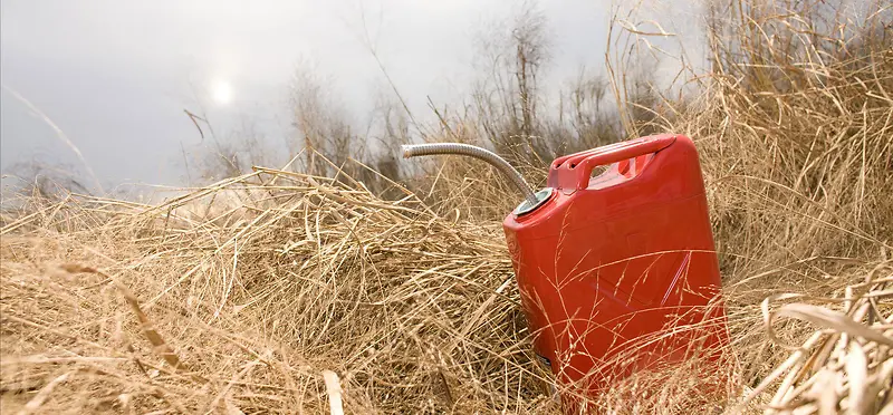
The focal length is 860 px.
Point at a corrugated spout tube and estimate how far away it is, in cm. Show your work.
Position in the image: (477, 155)
Endpoints: (404, 145), (536, 196)
Apparent size = sqrt((536 - 404)^2 + (196 - 145)^2) = 142 px
Physical size: about 24.3 cm
Distance from the camera = focal length * physical size / apparent size = 860 * 24.3 / 142 = 147.2 cm
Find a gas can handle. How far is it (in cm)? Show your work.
Position in the image: (621, 156)
Endpoints: (578, 173), (674, 135)
Apparent size = sqrt((674 - 578)^2 + (173 - 135)^2) = 103 px
Physical size: about 17.3 cm
Distance from the camera = focal length * physical size / apparent size = 860 * 17.3 / 103 = 144.4 cm
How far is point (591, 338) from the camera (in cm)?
147.9
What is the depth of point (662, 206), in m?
1.45
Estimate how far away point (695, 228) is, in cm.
148.0
